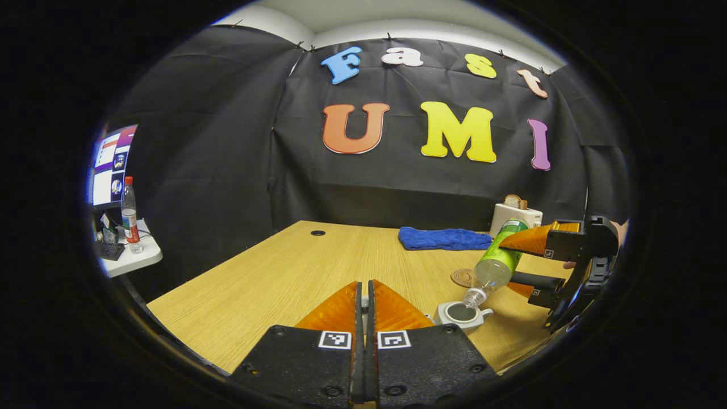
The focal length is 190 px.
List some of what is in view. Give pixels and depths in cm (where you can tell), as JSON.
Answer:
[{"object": "bottle", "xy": [495, 261], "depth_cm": 16.3}, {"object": "side table", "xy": [133, 261]}, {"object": "blue towel", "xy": [443, 238], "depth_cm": 56.8}, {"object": "white toaster", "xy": [501, 215], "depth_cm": 54.3}, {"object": "wooden table", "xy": [272, 279], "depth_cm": 31.2}, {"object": "white teapot", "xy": [462, 314], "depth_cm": 16.1}]

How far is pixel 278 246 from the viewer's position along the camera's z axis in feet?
1.594

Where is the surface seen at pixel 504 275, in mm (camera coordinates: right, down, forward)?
(163, 89, 149)

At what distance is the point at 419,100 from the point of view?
66.5cm

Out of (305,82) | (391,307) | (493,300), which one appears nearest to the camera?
(391,307)

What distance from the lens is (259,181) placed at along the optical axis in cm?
76.1

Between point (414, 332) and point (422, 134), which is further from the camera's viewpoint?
point (422, 134)

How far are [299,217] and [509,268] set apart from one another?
85.5 cm

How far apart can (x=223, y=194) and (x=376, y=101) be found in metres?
0.839

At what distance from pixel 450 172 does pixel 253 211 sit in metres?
0.900

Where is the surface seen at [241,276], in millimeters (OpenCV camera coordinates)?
(-255, 163, 290)

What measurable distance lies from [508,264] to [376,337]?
0.182 meters

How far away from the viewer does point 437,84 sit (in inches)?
24.65

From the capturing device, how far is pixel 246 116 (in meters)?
0.607

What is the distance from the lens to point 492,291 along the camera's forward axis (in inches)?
6.14

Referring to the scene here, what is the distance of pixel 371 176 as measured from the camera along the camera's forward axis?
74.2 cm

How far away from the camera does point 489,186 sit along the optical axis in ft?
2.078

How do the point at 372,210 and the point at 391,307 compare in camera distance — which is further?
the point at 372,210
